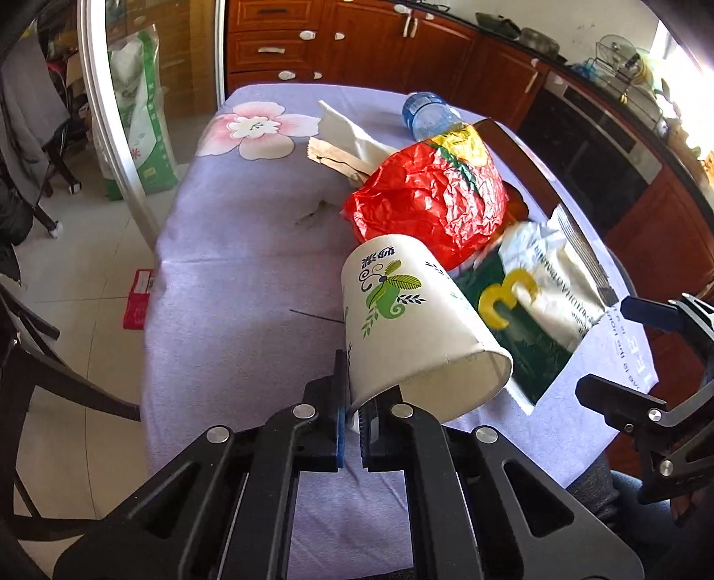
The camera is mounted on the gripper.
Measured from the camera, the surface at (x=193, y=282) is 16.0 centimetres away.
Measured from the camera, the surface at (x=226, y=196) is 20.5 centimetres away.
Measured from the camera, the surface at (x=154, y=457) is 10.0 centimetres away.
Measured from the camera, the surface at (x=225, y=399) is 12.8 centimetres away.
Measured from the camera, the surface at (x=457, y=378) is 11.2 centimetres away.
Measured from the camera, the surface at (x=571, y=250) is 15.6 centimetres away.
